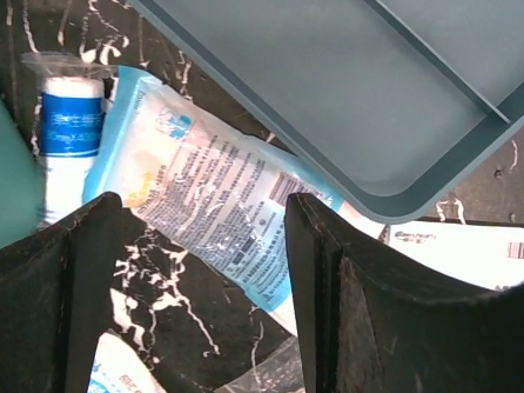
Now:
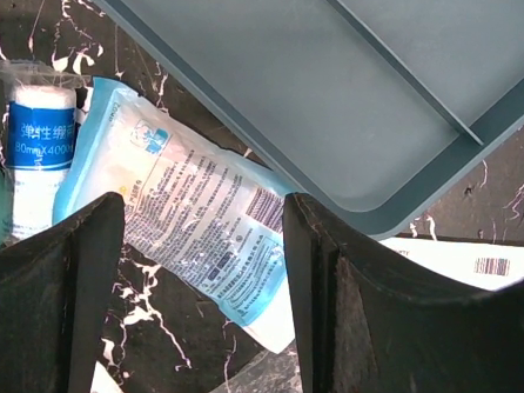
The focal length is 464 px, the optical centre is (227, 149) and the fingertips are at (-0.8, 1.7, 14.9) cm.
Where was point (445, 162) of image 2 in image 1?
[472, 143]
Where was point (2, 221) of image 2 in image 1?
[36, 207]
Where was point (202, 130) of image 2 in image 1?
[225, 116]
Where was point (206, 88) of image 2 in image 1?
[229, 76]
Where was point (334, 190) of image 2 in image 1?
[357, 174]
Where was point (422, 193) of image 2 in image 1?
[447, 175]
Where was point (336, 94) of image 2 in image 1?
[358, 78]
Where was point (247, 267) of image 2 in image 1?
[271, 251]
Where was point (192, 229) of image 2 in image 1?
[216, 213]
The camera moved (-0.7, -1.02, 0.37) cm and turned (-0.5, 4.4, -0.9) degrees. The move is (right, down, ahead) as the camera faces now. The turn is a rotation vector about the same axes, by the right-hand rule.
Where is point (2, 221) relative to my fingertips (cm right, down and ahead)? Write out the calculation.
Match in image 1: (36, 207)
Lens distortion: small
Corrected for the turn = (36, 207) rotated by (0.5, -4.4, 0.9) degrees = (-8, 201)
Parallax in y = 201 - 221 = -20 px
Pixels from centre = 201 - 149 = 52 px
Depth = (focal length * move down - pixels from centre * move ahead) / parallax = (464 * (-1.02) - 52 * 0.37) / (-20) = (-473.28 - 19.24) / (-20) = -492.52 / (-20) = 24.6 cm
Right of the camera = (x - centre x) * depth / focal length = (2 - 227) * 24.6 / 464 = -11.9 cm
Down from the camera = (y - centre y) * depth / focal length = (221 - 149) * 24.6 / 464 = 3.8 cm
From the fingertips = (right, down, depth) - fingertips = (-11.9, 3.8, 24.6) - (-0.8, 1.7, 14.9) = (-11.1, 2.1, 9.7) cm
Between the fingers? no
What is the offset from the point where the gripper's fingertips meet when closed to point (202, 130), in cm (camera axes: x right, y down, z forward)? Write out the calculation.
Match in image 1: (225, 116)
Lens distortion: small
Corrected for the turn = (225, 116) rotated by (0.5, -4.4, 0.9) degrees = (190, 112)
Parallax in y = 112 - 130 = -18 px
Pixels from centre = 112 - 149 = -37 px
Depth = (focal length * move down - pixels from centre * move ahead) / parallax = (464 * (-1.02) - (-37) * 0.37) / (-18) = (-473.28 - (-13.69)) / (-18) = -459.59 / (-18) = 25.5 cm
Right of the camera = (x - centre x) * depth / focal length = (202 - 227) * 25.5 / 464 = -1.4 cm
Down from the camera = (y - centre y) * depth / focal length = (130 - 149) * 25.5 / 464 = -1.0 cm
From the fingertips = (right, down, depth) - fingertips = (-1.4, -1.0, 25.5) - (-0.8, 1.7, 14.9) = (-0.6, -2.7, 10.6) cm
Between the fingers? no
